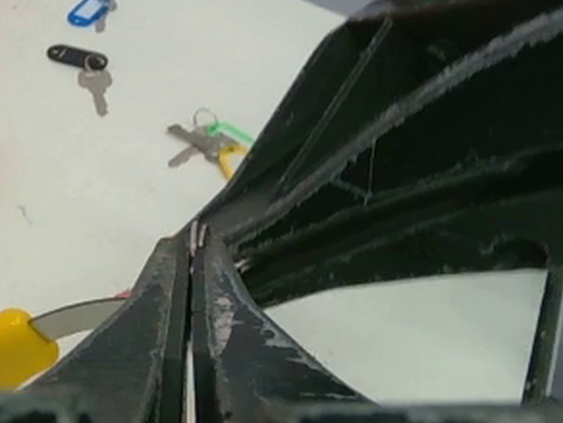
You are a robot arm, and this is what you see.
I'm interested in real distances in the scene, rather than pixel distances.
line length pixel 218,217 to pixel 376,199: 0.04 meters
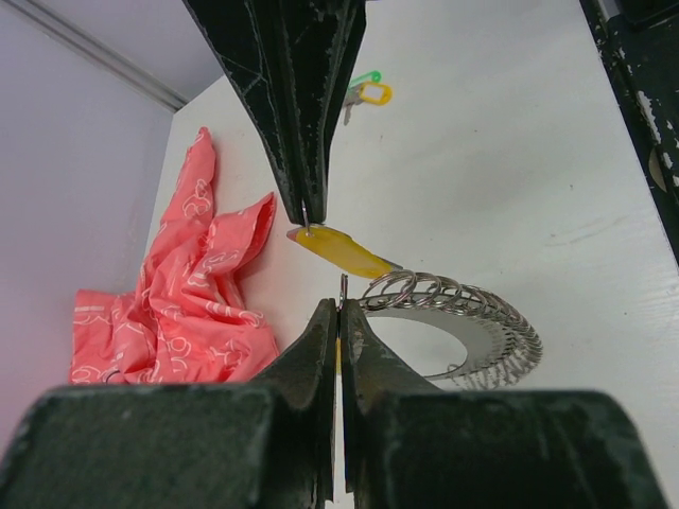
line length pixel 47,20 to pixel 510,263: 0.84 meters
